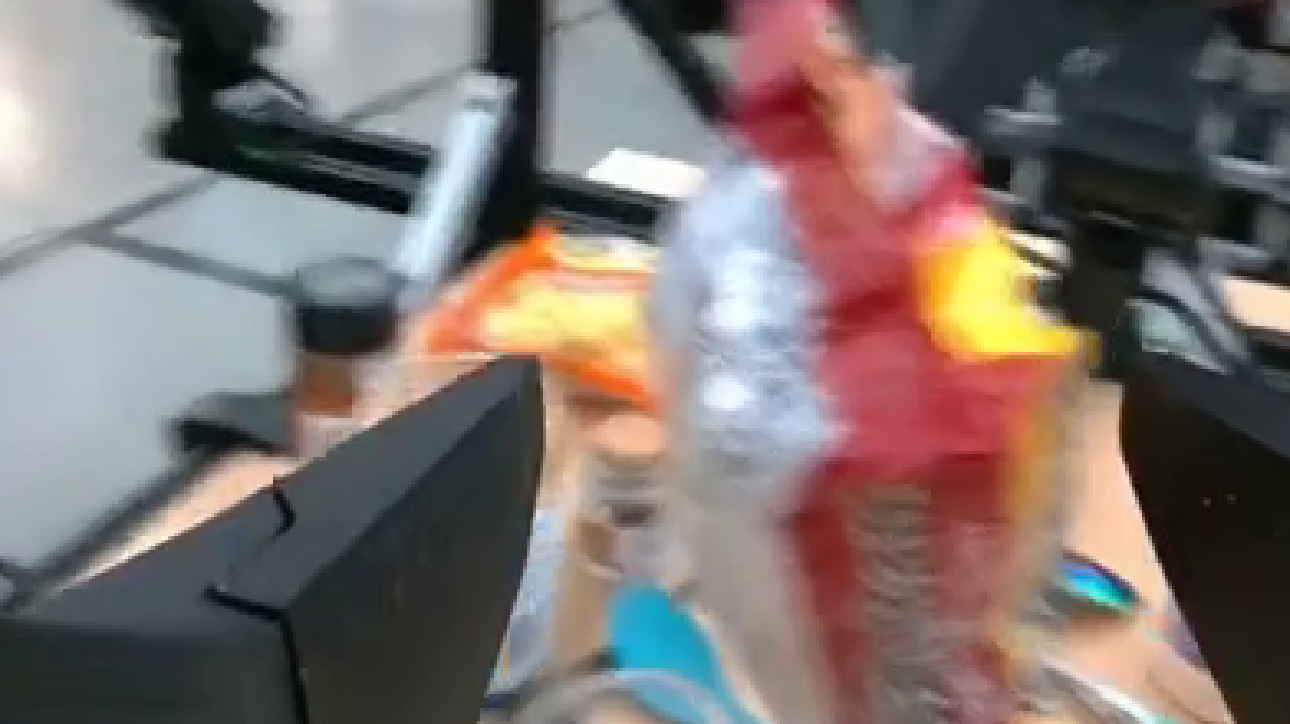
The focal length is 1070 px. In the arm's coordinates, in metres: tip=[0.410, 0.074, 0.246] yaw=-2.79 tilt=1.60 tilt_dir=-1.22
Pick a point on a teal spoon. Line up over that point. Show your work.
Teal spoon: pixel (659, 636)
Where the gripper would land: (829, 393)
Error right in the image ≈ -0.010 m
Error up in the image ≈ 0.213 m, after correcting for the viewing angle (in raw pixels, the point is below the landing spot)
Image right, in the arm's axes = (cos(yaw), sin(yaw)) = (cos(-2.79), sin(-2.79)) = (-0.939, -0.344)
Image up, in the arm's axes = (-sin(yaw), cos(yaw)) = (0.344, -0.939)
Move = error right × image right + error up × image up = -0.010 × (-0.939, -0.344) + 0.213 × (0.344, -0.939) = (0.083, -0.197) m
Target = tip + move = (0.410, 0.074) + (0.083, -0.197) = (0.493, -0.123) m
Length of the move = √(0.083² + (-0.197)²) = 0.214 m
Lined up before the move (within 0.02 m)? 0.214 ≥ 0.02, so no
